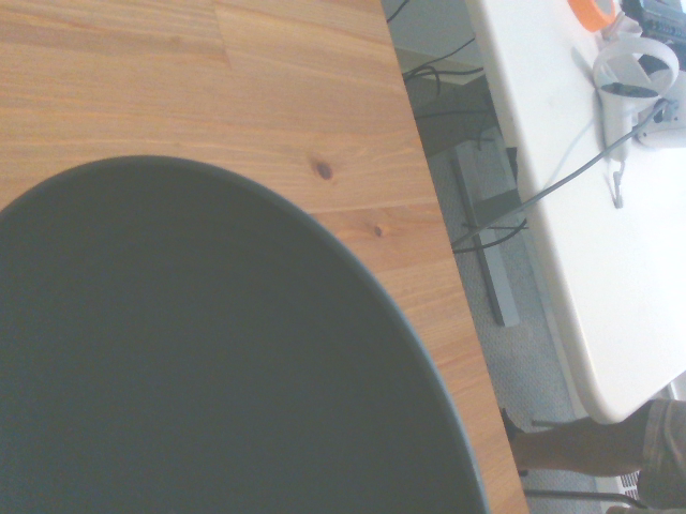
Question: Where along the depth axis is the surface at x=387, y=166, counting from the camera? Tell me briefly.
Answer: About 49.0 centimeters from the camera.

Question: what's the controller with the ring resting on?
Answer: the white table

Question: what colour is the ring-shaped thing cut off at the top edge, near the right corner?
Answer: orange

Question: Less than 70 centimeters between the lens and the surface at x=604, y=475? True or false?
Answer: False.

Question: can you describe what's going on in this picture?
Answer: a big, dark rounded object sits over a wooden tabletop and fills much of the view. to the right there's another table with a white ringed controller, a cable and some other gear on it. part of someone's bare leg and shorts shows in the bottom right corner.

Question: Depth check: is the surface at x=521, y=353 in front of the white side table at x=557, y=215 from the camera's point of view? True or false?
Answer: False.

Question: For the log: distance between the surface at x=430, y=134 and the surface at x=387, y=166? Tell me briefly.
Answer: About 38.4 centimeters.

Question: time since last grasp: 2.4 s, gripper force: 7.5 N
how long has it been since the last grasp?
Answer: it's been 2.4 s since the last grasp.

